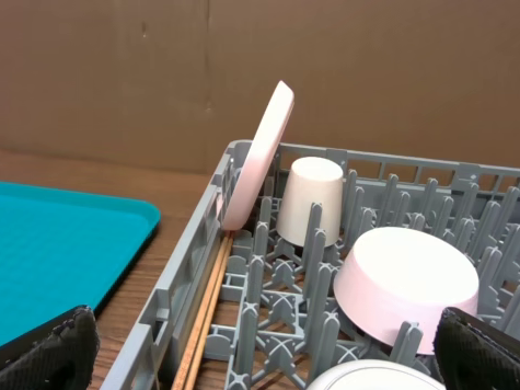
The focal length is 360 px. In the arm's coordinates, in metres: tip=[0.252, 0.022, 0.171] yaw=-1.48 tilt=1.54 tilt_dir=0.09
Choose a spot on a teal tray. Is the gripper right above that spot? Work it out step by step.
Teal tray: at (29, 248)
Where the gripper would land: below the picture
Offset right in the picture ≈ -0.258 m
Offset up in the picture ≈ 0.263 m
Picture right, in the arm's axes = (cos(yaw), sin(yaw)) = (cos(-1.48), sin(-1.48)) = (0.091, -0.996)
Picture up, in the arm's axes = (-sin(yaw), cos(yaw)) = (0.996, 0.091)
Move = offset right × picture right + offset up × picture up = -0.258 × (0.091, -0.996) + 0.263 × (0.996, 0.091) = (0.238, 0.281) m
Goal = tip + move = (0.252, 0.022) + (0.238, 0.281) = (0.490, 0.303) m
Length of the move = √(0.238² + 0.281²) = 0.368 m
Lined up (within 0.02 m)? 0.368 ≥ 0.02, so no
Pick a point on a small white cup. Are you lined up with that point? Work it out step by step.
Small white cup: at (315, 179)
Where the gripper would land: below the picture
Offset right in the picture ≈ 0.057 m
Offset up in the picture ≈ 0.270 m
Picture right, in the arm's axes = (cos(yaw), sin(yaw)) = (cos(-1.48), sin(-1.48)) = (0.091, -0.996)
Picture up, in the arm's axes = (-sin(yaw), cos(yaw)) = (0.996, 0.091)
Move = offset right × picture right + offset up × picture up = 0.057 × (0.091, -0.996) + 0.270 × (0.996, 0.091) = (0.274, -0.032) m
Goal = tip + move = (0.252, 0.022) + (0.274, -0.032) = (0.526, -0.010) m
Length of the move = √(0.274² + (-0.032)²) = 0.276 m
Lined up (within 0.02 m)? 0.276 ≥ 0.02, so no
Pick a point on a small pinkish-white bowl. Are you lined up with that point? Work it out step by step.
Small pinkish-white bowl: at (405, 277)
Where the gripper would land: below the picture
Offset right in the picture ≈ 0.113 m
Offset up in the picture ≈ 0.142 m
Picture right, in the arm's axes = (cos(yaw), sin(yaw)) = (cos(-1.48), sin(-1.48)) = (0.091, -0.996)
Picture up, in the arm's axes = (-sin(yaw), cos(yaw)) = (0.996, 0.091)
Move = offset right × picture right + offset up × picture up = 0.113 × (0.091, -0.996) + 0.142 × (0.996, 0.091) = (0.152, -0.100) m
Goal = tip + move = (0.252, 0.022) + (0.152, -0.100) = (0.404, -0.078) m
Length of the move = √(0.152² + (-0.100)²) = 0.182 m
Lined up (within 0.02 m)? 0.182 ≥ 0.02, so no
